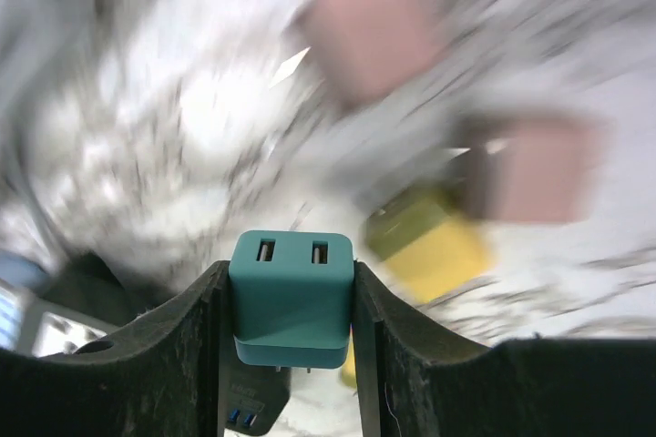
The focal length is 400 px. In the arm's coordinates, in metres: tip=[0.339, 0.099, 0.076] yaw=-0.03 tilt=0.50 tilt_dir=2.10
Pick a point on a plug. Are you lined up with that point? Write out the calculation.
Plug: pixel (290, 270)
Spot straight below the gripper: (293, 270)
Error right in the picture ≈ 0.006 m
Error up in the picture ≈ 0.013 m
Picture right, in the arm's axes = (cos(yaw), sin(yaw)) = (cos(-0.03), sin(-0.03)) = (1.000, -0.030)
Picture up, in the arm's axes = (-sin(yaw), cos(yaw)) = (0.030, 1.000)
Move = error right × picture right + error up × picture up = 0.006 × (1.000, -0.030) + 0.013 × (0.030, 1.000) = (0.006, 0.013) m
New position = tip + move = (0.339, 0.099) + (0.006, 0.013) = (0.345, 0.112) m
Length of the move = √(0.006² + 0.013²) = 0.014 m
Lined up (within 0.02 m)? 0.014 < 0.02, so yes
